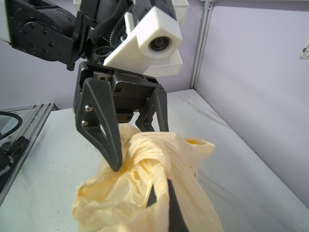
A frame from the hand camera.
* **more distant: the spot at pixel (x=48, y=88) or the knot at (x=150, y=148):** spot at pixel (x=48, y=88)
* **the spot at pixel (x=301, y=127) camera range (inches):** 12
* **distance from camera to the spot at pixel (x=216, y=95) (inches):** 23
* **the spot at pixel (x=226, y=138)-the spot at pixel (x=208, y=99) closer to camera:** spot at pixel (x=226, y=138)
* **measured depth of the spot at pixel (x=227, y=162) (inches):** 16
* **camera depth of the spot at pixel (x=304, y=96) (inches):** 11
